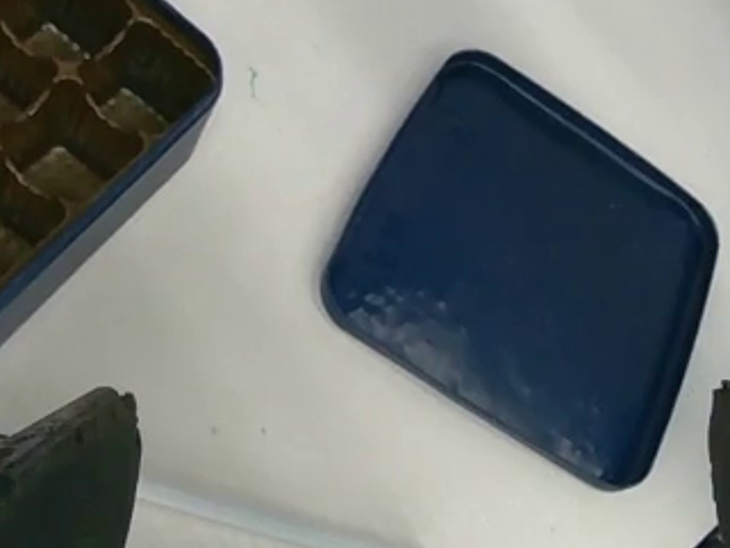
point column 478, row 135 distance from lens ... 52cm
deeper of point column 87, row 442 and point column 112, row 296 ... point column 112, row 296
range to point column 583, row 185 ... 53cm
point column 12, row 189/point column 626, row 362 farther from lens ... point column 626, row 362
point column 108, row 371 depth estimate ... 40cm
distance from point column 626, row 362 to point column 478, row 135 ... 14cm
